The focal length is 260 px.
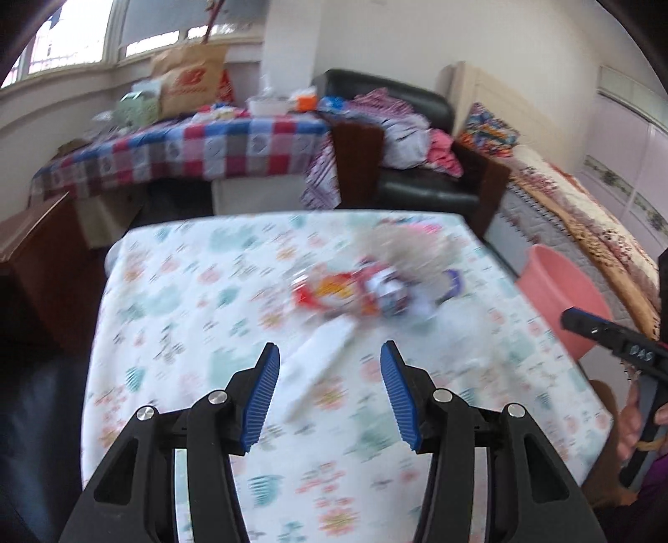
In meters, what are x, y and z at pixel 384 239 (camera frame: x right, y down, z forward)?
(0.045, -0.038, 0.215)

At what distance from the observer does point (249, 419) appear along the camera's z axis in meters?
0.07

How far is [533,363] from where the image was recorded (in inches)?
8.31

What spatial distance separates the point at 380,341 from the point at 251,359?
0.11m

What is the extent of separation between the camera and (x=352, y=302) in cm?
20.2

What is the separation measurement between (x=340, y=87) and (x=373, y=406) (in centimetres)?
136.7

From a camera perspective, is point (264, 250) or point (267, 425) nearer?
point (267, 425)

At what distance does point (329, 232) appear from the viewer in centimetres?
31.8

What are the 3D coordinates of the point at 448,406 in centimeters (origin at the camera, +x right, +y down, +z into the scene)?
(3.6, 3.8, 6.7)

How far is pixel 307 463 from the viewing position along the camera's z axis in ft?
0.44

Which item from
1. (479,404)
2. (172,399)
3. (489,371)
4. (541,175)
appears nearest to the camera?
(172,399)

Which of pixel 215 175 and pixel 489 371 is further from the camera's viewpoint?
pixel 215 175

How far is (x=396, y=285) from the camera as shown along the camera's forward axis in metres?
0.20

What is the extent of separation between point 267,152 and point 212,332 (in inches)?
29.18

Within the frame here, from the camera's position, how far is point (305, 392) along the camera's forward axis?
0.567 ft

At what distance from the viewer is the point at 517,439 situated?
4.8cm

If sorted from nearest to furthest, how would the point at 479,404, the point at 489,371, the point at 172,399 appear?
the point at 172,399
the point at 479,404
the point at 489,371

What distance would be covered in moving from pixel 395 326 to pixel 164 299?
0.22 meters

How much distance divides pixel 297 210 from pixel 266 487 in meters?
0.95

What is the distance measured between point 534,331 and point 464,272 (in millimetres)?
127

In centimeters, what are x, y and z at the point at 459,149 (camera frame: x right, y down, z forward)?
(64.6, -68.1, 106.4)

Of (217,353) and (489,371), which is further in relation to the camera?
(489,371)

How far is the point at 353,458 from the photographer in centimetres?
14.0
